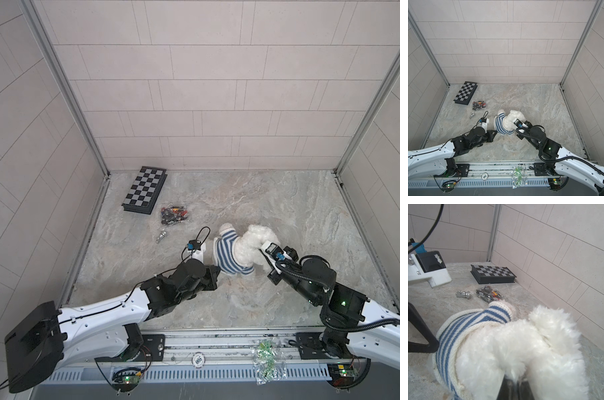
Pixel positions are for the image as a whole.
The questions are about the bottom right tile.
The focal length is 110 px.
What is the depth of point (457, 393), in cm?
11.8
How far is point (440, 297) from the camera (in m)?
0.420
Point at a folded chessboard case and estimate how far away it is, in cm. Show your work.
Location: (493, 273)
Opposite edges: (471, 274), (516, 276)
Size in the image = sqrt((516 - 471)**2 + (276 - 274)**2) = 45 px
Real size ~ 26.0 cm
Distance from the camera = focal length * real size / size in the image = 110 * 26.0 / 45 = 63.6 cm
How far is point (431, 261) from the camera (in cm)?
16.1
